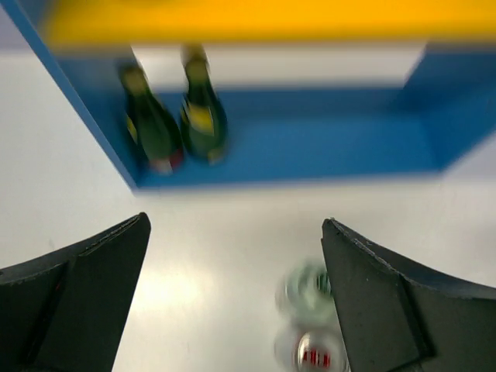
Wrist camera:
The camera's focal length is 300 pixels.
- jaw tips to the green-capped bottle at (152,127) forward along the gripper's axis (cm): 22
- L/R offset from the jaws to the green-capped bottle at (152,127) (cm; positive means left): +12
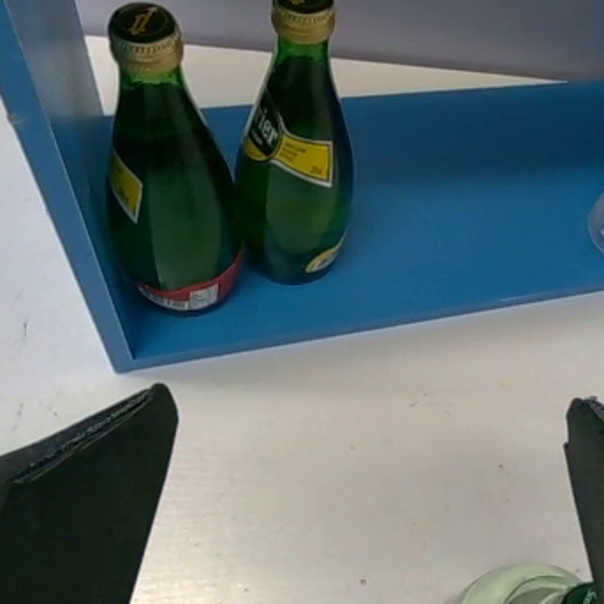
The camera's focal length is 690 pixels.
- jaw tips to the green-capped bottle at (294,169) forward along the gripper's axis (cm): 21
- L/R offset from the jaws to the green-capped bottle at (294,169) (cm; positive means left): +5
